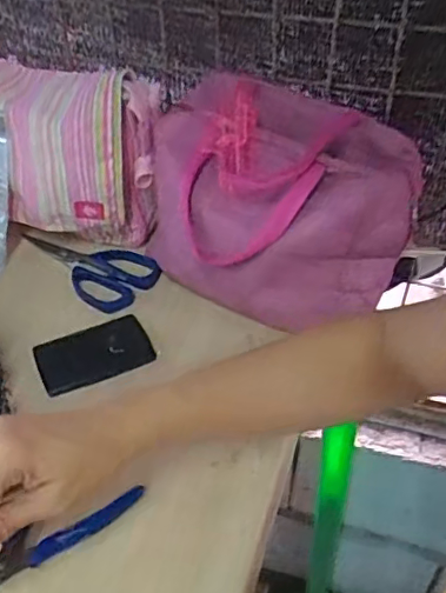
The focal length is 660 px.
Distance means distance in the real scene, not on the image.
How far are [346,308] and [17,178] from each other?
0.36m

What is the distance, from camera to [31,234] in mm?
737

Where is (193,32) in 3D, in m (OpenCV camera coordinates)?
(-0.031, -0.264, 0.684)

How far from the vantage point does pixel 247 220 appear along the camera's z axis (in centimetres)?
57.5

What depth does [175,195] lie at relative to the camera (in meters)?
0.64

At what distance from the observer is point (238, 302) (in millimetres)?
631

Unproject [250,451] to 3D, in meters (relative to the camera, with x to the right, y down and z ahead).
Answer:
(0.021, 0.123, 0.518)

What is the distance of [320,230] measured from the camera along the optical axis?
1.843 ft

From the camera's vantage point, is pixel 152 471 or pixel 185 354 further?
pixel 185 354

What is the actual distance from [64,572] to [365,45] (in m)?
0.55

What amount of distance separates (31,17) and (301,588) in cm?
107.8

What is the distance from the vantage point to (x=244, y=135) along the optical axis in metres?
0.57

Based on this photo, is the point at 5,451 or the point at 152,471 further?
the point at 152,471

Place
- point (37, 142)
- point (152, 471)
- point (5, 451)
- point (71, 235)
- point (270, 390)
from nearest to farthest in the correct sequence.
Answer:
point (5, 451) < point (270, 390) < point (152, 471) < point (37, 142) < point (71, 235)

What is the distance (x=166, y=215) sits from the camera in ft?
2.17

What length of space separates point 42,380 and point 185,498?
17.9 cm

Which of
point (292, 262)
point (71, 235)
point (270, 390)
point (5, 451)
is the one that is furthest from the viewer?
point (71, 235)

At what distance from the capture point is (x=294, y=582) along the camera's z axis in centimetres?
125.2

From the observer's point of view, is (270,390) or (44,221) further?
(44,221)

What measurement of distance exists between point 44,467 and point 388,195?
0.36 meters

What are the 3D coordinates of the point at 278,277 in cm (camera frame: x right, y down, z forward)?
(4.9, -1.7, 59.8)

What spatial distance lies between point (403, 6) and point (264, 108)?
0.17 meters

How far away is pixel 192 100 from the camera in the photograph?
2.217ft
